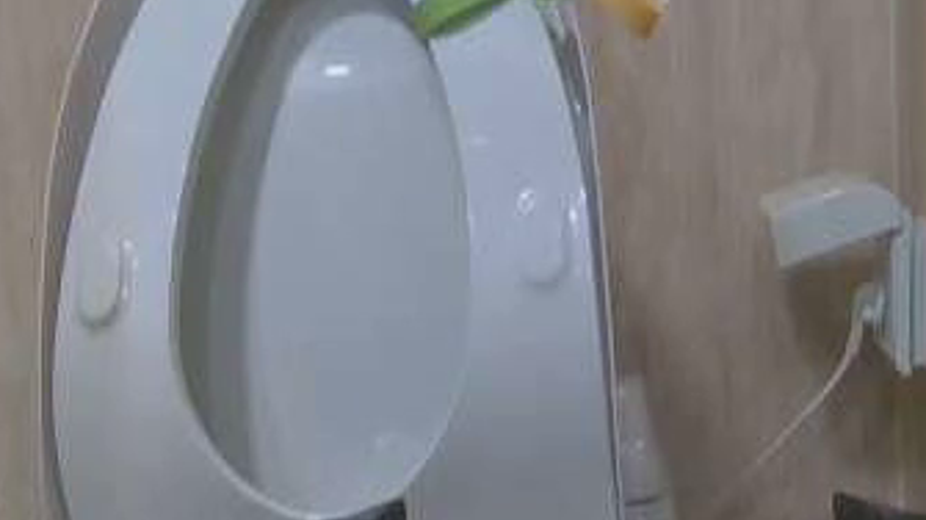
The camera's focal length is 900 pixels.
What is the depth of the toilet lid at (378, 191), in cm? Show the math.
True span ≈ 36.9 cm
Edges: (49, 207), (593, 182)
Span in the image = √((593 - 49)² + (207 - 182)²) = 545 px
Distance = focal length × true span / span in the image = 900 × 36.9 / 545 = 60.9 cm
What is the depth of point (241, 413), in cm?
62.8
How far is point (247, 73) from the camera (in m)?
0.636
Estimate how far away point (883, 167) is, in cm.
90.2
